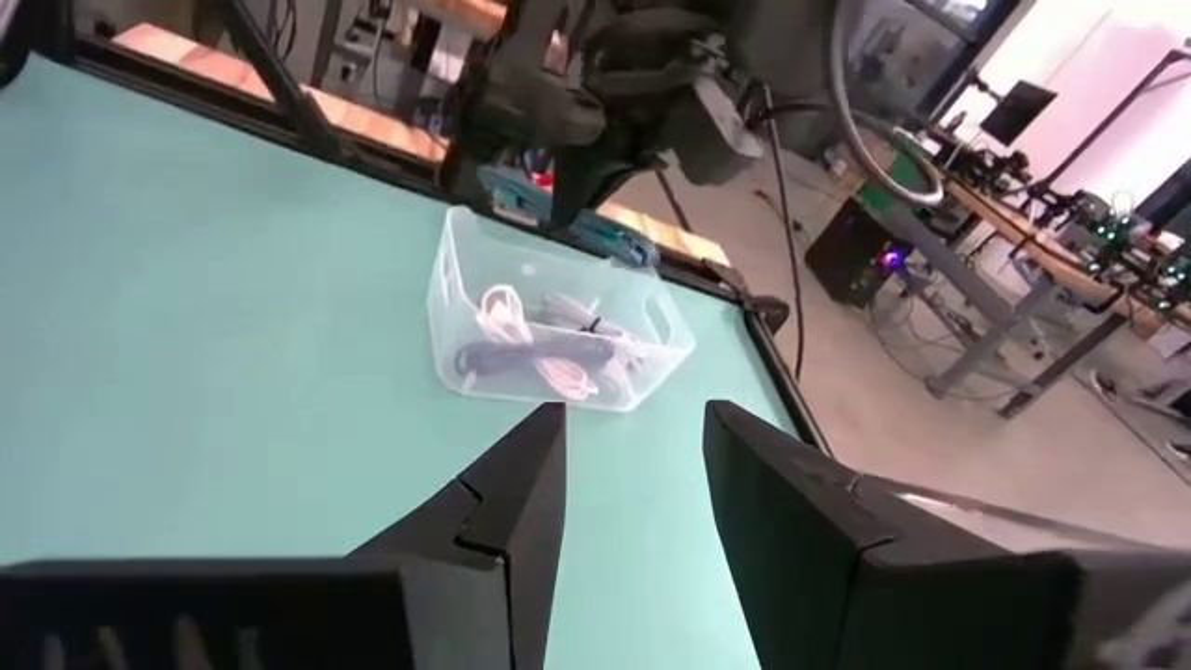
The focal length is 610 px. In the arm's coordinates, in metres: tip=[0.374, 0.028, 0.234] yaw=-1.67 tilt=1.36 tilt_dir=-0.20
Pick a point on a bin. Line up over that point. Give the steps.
Bin: pixel (561, 335)
Spot straight below the gripper: below the image
Gap right in the image: about 0.038 m
Gap up in the image: about 0.266 m
Image right, in the arm's axes = (cos(yaw), sin(yaw)) = (cos(-1.67), sin(-1.67)) = (-0.099, -0.995)
Image up, in the arm's axes = (-sin(yaw), cos(yaw)) = (0.995, -0.099)
Move = gap right * image right + gap up * image up = 0.038 * (-0.099, -0.995) + 0.266 * (0.995, -0.099) = (0.261, -0.064) m
Goal = tip + move = (0.374, 0.028) + (0.261, -0.064) = (0.635, -0.036) m
Length of the move = sqrt(0.261^2 + (-0.064)^2) = 0.269 m
Lined up before moving (within 0.02 m)? 0.269 >= 0.02, so no
